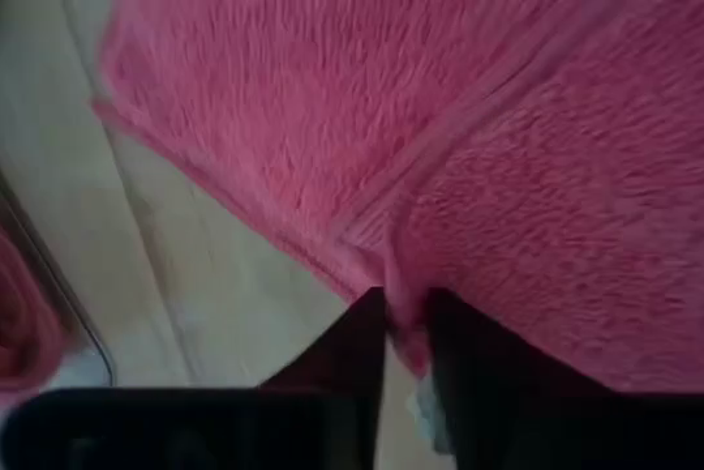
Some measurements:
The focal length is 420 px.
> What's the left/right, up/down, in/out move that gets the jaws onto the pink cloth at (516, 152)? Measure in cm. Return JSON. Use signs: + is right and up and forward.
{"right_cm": 2.4, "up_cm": 4.0, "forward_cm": 0.5}
